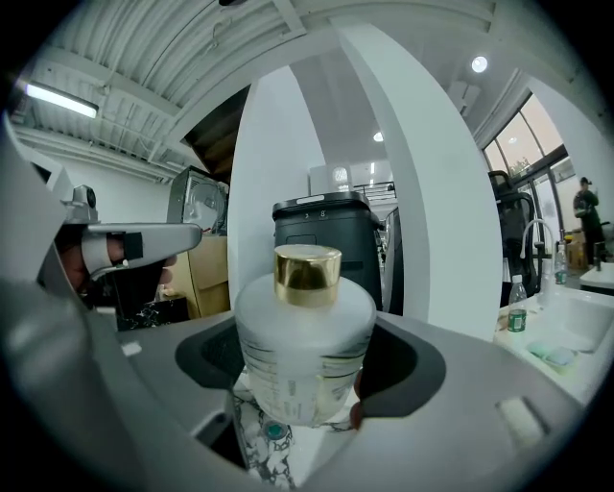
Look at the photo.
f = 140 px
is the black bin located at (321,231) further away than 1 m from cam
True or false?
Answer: False
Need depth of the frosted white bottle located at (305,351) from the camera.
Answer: ~0.05 m
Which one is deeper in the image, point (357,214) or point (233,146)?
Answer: Point (233,146)
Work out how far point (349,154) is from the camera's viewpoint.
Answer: ~4.38 m
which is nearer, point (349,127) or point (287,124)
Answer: Point (287,124)
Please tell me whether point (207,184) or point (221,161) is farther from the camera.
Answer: Point (221,161)
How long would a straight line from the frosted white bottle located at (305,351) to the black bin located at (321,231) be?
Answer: ~0.62 m
